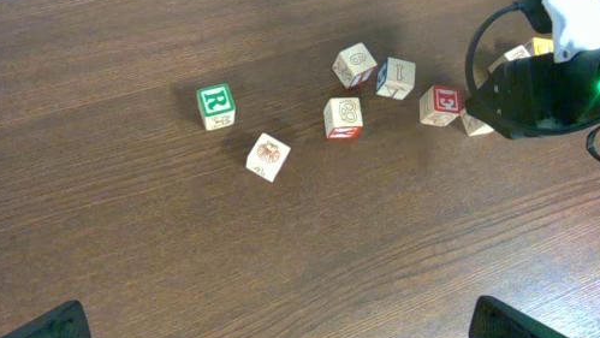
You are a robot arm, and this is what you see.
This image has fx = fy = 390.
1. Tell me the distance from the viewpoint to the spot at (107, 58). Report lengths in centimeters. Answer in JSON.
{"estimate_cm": 39.3}
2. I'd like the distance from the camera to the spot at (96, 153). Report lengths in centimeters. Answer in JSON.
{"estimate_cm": 36.0}
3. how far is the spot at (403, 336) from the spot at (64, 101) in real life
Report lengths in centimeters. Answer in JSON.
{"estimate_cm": 39.2}
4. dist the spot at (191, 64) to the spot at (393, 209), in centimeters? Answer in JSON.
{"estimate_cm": 25.7}
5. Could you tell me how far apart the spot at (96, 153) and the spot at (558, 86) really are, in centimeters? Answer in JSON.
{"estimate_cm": 40.5}
